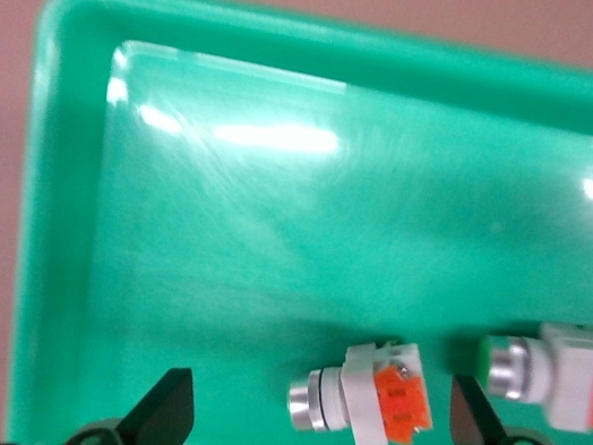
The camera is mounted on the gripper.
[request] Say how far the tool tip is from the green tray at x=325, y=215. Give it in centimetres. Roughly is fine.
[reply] 8
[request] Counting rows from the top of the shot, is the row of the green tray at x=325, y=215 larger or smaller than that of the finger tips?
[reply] smaller
